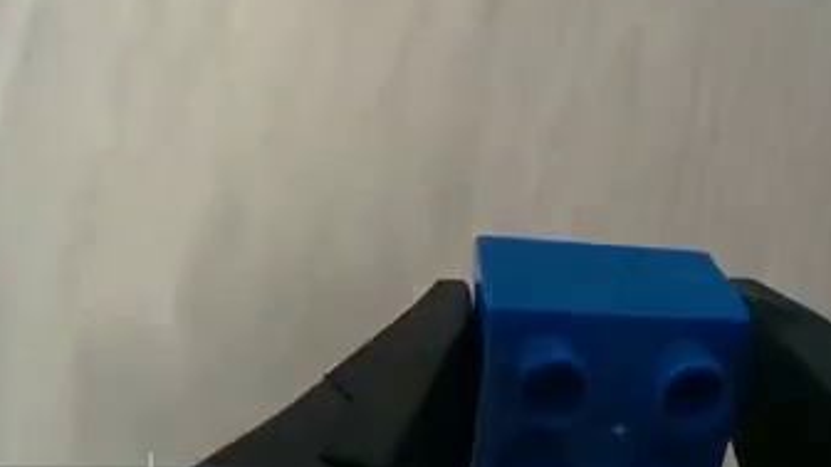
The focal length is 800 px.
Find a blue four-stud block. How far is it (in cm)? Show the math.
Location: (604, 379)
Opposite edges: (482, 385), (739, 396)
Size in the image = sqrt((739 - 482)^2 + (396 - 385)^2) = 257 px
Actual size: about 2.9 cm
Depth = focal length * actual size / size in the image = 800 * 2.9 / 257 = 9.0 cm
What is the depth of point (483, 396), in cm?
8.8
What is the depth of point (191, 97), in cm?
20.3
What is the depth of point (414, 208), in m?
0.22
